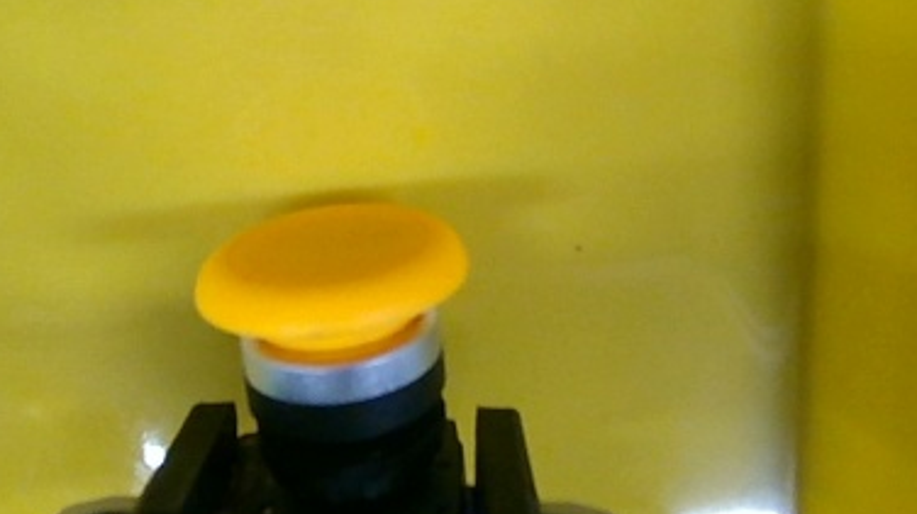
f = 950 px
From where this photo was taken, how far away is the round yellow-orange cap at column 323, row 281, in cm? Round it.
13
